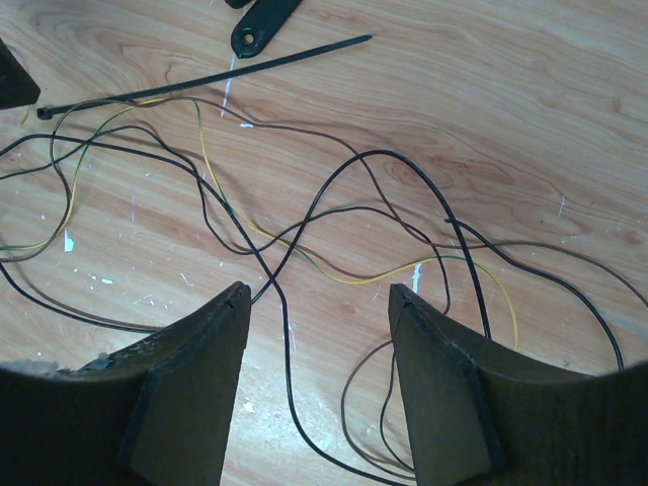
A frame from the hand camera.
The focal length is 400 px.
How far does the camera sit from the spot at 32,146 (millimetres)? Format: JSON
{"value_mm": 293}
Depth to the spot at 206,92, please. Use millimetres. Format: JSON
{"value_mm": 276}
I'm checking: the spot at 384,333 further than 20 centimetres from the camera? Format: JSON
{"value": true}
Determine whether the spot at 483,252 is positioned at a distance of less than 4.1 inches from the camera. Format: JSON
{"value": false}
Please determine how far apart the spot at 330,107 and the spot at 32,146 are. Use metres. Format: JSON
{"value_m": 0.226}
